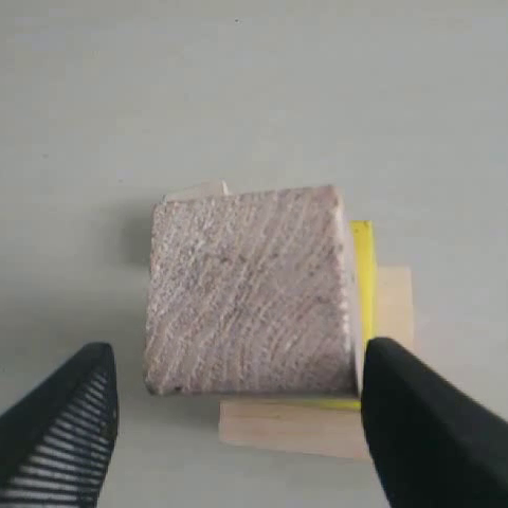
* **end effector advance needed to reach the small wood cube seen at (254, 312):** 1.3 centimetres
